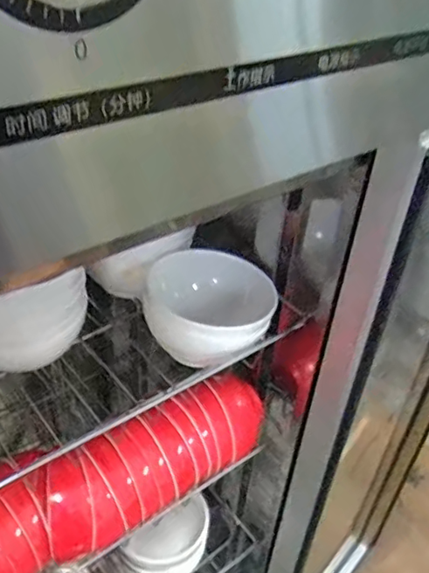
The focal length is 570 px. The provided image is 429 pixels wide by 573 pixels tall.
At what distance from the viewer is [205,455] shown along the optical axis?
22.78 inches

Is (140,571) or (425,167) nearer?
(425,167)

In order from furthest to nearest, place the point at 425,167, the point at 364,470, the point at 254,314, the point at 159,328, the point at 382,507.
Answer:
the point at 364,470 > the point at 382,507 > the point at 254,314 > the point at 159,328 > the point at 425,167

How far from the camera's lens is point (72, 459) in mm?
523

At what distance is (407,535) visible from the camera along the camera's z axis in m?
1.578

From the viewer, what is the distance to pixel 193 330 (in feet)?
1.579

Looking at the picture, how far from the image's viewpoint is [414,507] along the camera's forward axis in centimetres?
164.3

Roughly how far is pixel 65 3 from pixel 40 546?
1.514 ft

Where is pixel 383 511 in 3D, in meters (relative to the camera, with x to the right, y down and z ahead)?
(0.420, 0.561, 1.399)

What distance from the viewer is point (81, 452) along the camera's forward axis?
525 millimetres

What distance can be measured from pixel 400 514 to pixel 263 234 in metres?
1.373

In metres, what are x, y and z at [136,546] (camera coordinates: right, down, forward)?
(-0.097, 0.325, 0.698)

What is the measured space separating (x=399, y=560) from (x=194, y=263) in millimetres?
1354

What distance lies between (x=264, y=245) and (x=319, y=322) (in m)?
0.095

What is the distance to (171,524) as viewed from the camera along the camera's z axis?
0.727m

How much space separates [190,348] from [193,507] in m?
0.346

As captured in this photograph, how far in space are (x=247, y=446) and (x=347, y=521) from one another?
45.24 inches

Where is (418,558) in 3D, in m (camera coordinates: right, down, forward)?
(0.561, 0.747, 1.538)

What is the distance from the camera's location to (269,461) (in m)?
0.802

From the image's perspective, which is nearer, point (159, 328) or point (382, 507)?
point (159, 328)

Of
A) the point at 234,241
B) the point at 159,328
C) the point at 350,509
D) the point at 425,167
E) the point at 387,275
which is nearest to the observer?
the point at 425,167

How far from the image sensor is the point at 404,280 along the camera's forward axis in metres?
1.986

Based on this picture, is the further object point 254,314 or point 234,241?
point 234,241
